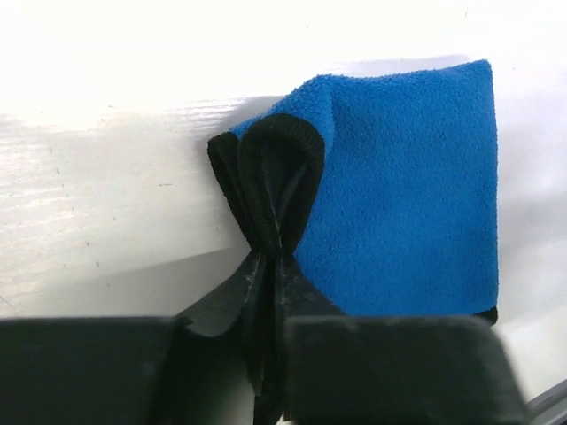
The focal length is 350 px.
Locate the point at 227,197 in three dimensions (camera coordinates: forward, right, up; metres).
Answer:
(0.138, -0.023, 0.008)

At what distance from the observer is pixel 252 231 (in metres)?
0.134

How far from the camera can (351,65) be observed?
0.155 metres

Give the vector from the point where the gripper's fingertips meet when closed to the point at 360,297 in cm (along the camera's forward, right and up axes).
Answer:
(0.7, 3.9, -2.0)

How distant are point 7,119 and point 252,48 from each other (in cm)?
8.7

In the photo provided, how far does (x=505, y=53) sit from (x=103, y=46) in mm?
206

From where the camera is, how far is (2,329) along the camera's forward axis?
0.110 ft

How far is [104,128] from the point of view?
119 mm

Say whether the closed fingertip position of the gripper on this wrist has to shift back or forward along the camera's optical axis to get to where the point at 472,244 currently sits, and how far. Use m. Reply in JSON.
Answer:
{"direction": "forward", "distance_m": 0.030}

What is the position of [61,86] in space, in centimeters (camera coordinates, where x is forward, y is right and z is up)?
(11.2, -7.3, 4.3)

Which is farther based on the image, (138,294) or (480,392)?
(138,294)

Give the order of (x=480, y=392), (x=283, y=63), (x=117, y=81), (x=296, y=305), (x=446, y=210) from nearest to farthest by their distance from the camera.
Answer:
(x=480, y=392), (x=296, y=305), (x=117, y=81), (x=283, y=63), (x=446, y=210)

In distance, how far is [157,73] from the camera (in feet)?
0.402

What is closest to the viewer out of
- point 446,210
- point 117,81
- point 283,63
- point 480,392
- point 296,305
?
point 480,392

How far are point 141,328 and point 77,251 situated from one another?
0.108 m

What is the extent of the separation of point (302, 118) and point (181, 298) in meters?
0.087

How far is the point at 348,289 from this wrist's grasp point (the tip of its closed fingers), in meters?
0.037

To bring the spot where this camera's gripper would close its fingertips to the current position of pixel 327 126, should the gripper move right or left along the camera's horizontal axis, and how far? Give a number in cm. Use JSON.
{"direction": "right", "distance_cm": 2.0}

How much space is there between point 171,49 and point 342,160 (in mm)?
75

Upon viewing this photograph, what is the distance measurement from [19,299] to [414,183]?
0.159m

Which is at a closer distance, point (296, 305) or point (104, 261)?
point (296, 305)

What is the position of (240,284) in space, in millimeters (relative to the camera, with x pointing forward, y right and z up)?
(100, -13, -19)

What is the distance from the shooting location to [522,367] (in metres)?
0.267

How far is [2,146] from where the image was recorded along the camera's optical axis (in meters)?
0.108

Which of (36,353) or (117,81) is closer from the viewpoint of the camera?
(36,353)

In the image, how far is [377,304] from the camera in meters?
0.162

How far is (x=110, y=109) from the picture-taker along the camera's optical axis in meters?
0.119
